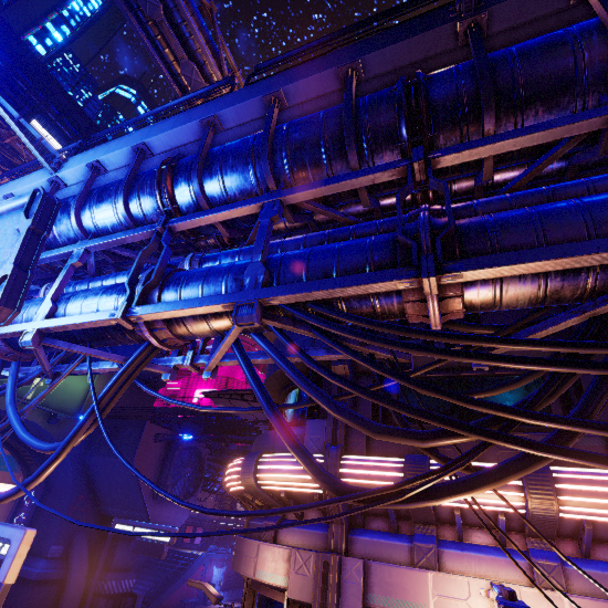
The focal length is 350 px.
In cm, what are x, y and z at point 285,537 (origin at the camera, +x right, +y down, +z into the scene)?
(-40, 503, 745)

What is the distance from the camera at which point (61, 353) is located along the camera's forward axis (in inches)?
343

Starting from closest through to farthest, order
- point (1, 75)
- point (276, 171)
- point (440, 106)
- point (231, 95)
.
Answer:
point (440, 106) < point (276, 171) < point (231, 95) < point (1, 75)

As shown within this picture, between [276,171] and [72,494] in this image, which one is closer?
[276,171]

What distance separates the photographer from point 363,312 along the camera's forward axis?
17.4 ft

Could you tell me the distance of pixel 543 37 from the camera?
5239mm

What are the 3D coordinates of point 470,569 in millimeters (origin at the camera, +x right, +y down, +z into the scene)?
(2836, 4550, 6001)

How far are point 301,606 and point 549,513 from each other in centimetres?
476

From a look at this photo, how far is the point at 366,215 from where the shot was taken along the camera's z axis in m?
8.09

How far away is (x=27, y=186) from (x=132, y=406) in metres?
24.2

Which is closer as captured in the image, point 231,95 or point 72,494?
point 231,95

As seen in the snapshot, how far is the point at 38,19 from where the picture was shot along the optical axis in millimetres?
70819

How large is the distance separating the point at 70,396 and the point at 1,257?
20.9 m

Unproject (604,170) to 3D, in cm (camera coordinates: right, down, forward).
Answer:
(624, -277, 763)

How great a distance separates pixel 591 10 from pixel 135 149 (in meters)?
8.74

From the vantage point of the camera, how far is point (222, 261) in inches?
298

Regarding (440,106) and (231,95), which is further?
(231,95)

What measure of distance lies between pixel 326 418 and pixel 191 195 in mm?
5505

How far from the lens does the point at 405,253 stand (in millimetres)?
4860

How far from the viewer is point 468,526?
254 inches

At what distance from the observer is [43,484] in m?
24.7

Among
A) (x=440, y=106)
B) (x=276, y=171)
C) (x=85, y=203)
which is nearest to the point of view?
(x=440, y=106)

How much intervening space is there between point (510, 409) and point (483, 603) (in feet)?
13.2
